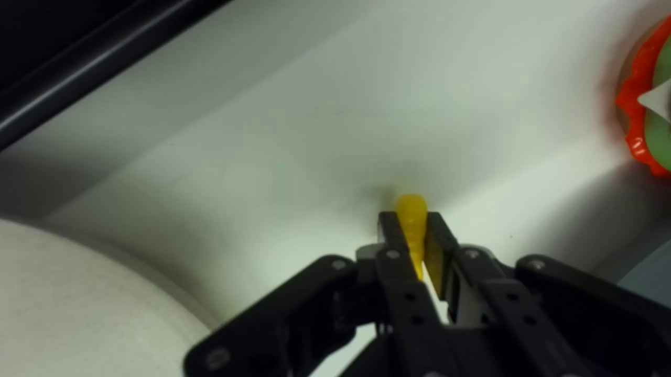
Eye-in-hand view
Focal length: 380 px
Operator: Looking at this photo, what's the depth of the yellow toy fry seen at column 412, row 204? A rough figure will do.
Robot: roughly 17 centimeters
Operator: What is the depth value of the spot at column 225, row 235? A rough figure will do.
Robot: roughly 18 centimeters
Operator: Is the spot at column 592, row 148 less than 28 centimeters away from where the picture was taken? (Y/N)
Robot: Y
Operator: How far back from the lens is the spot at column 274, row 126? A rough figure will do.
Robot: roughly 17 centimeters
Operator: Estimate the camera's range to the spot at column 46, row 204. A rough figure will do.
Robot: roughly 17 centimeters
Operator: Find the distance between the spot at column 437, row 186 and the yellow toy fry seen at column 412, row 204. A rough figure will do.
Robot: roughly 2 centimeters
